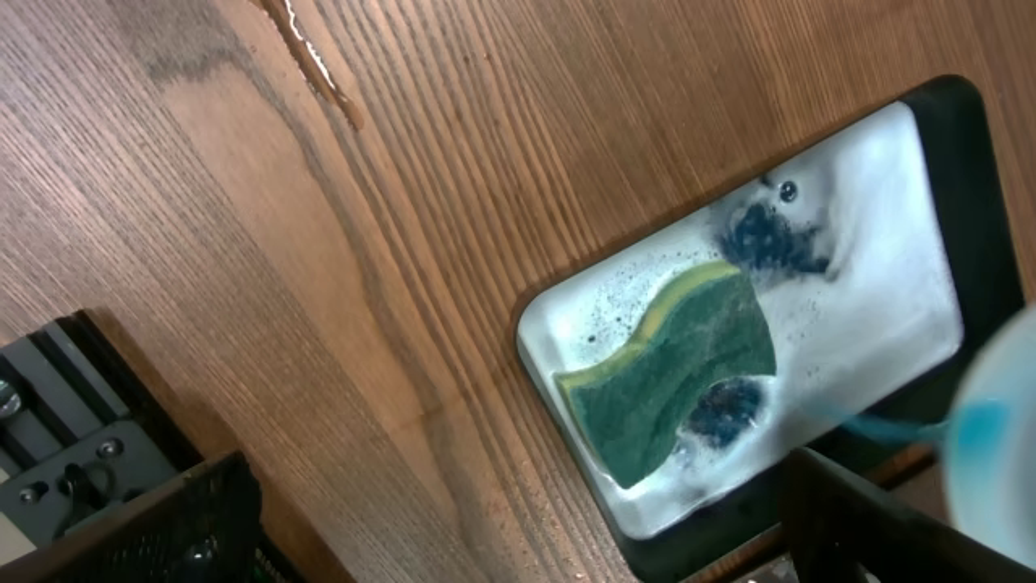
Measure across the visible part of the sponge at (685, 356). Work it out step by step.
True span: about 11.2 cm
Edges: (584, 439), (755, 300)
Span in the image = sqrt((755 - 584)^2 + (439 - 300)^2) = 220 px
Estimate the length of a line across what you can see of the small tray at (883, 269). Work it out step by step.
True span: about 27.8 cm
Edges: (575, 455), (1005, 221)
Span in the image = sqrt((1005 - 575)^2 + (455 - 221)^2) = 490 px
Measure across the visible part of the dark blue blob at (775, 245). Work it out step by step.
True span: about 3.0 cm
Edges: (766, 269), (786, 220)
Span in the image = sqrt((786 - 766)^2 + (269 - 220)^2) = 53 px
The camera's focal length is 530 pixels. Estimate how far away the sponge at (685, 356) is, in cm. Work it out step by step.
Distance = focal length * true span / span in the image = 530 * 11.2 / 220 = 27.0 cm
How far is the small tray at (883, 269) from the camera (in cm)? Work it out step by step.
Distance = focal length * true span / span in the image = 530 * 27.8 / 490 = 30.1 cm
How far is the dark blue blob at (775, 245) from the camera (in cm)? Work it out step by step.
Distance = focal length * true span / span in the image = 530 * 3.0 / 53 = 30.0 cm
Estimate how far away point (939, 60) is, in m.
0.300
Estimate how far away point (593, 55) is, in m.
0.263
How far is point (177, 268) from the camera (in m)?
0.246
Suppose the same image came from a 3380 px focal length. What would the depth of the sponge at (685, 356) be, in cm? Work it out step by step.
Distance = focal length * true span / span in the image = 3380 * 11.2 / 220 = 172.1 cm
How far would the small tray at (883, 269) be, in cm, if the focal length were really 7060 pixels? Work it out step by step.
Distance = focal length * true span / span in the image = 7060 * 27.8 / 490 = 400.5 cm
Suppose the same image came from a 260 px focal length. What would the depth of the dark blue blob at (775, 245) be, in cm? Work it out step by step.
Distance = focal length * true span / span in the image = 260 * 3.0 / 53 = 14.7 cm
